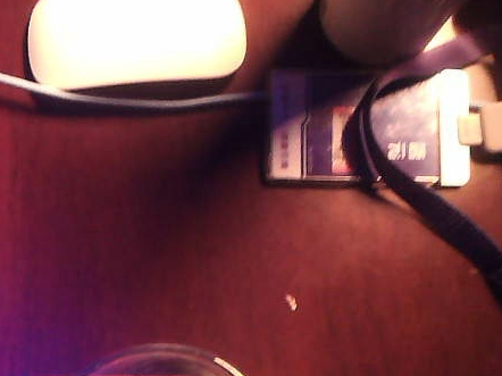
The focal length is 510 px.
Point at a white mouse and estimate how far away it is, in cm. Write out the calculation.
Position in the image: (101, 32)
Edges: (27, 37), (244, 21)
Size in pixels = sqrt((244 - 27)^2 + (37 - 21)^2) = 218 px
Real size: about 11.4 cm
Depth = focal length * real size / size in pixels = 510 * 11.4 / 218 = 26.7 cm
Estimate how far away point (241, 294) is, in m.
0.26
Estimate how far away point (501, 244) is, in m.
0.27
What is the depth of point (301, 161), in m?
0.27
